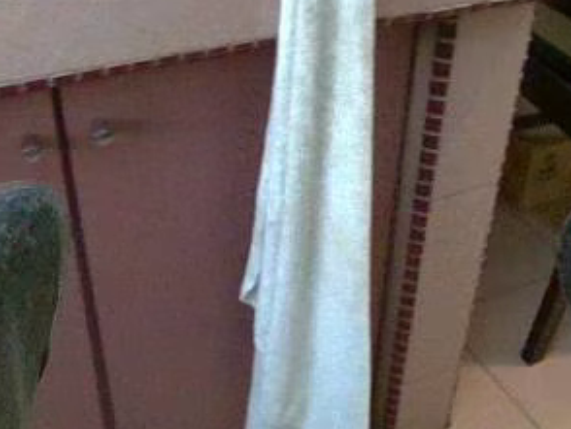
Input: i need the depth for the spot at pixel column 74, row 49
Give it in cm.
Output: approx. 52.9 centimeters
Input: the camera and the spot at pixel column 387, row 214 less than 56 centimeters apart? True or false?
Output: false
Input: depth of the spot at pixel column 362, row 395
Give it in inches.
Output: approx. 30.0 inches
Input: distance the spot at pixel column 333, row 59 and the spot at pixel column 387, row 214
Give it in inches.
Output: approx. 12.1 inches
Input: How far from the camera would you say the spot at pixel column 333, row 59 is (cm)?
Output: approx. 58.2 centimeters
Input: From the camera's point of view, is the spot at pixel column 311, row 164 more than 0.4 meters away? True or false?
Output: true
